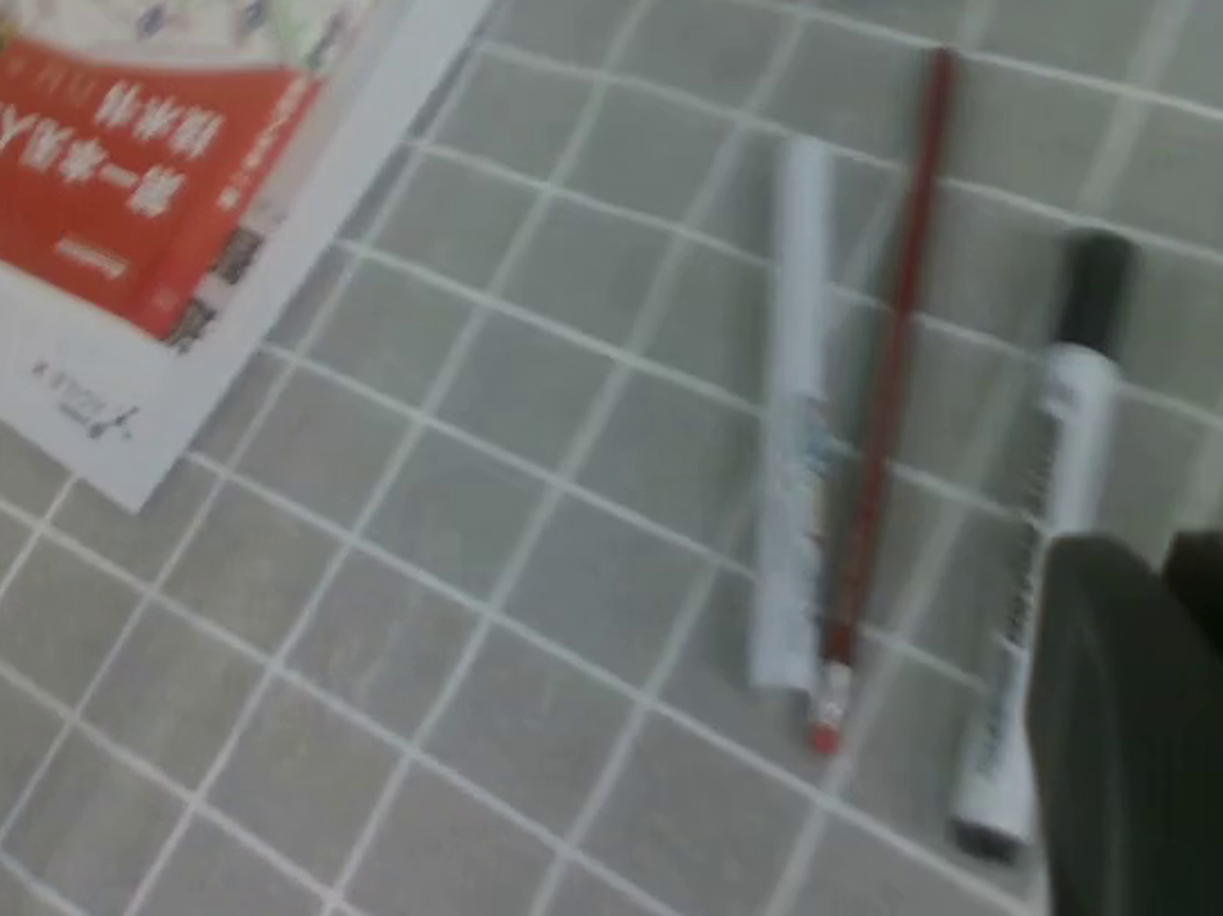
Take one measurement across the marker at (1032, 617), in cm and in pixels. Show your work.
Actual span: about 14.9 cm
Opposite edges: (986, 856), (1108, 232)
Span in pixels = sqrt((1108 - 986)^2 + (856 - 232)^2) = 636 px
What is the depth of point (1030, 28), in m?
0.38
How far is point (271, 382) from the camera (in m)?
0.41
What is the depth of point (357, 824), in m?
0.34
